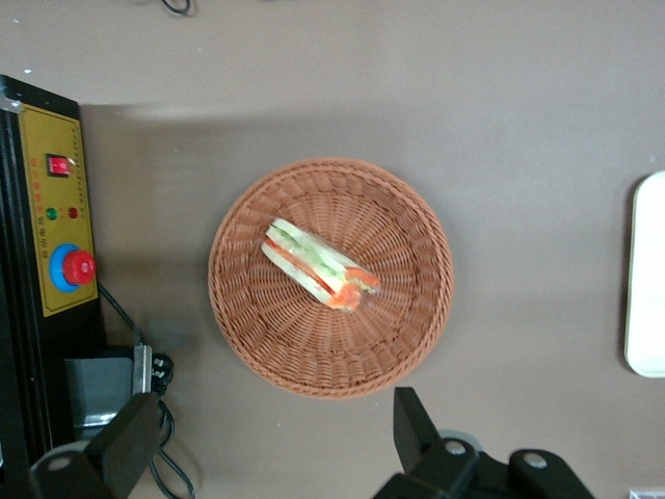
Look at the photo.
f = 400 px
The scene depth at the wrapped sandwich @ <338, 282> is 0.40 m.
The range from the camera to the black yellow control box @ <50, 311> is 0.45 m.
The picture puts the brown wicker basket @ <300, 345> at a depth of 0.54 m.
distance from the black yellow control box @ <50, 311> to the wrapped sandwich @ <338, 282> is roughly 0.33 m
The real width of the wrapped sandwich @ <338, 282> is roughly 0.05 m.
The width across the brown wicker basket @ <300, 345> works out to 0.29 m.
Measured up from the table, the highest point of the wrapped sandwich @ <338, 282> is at 0.13 m.
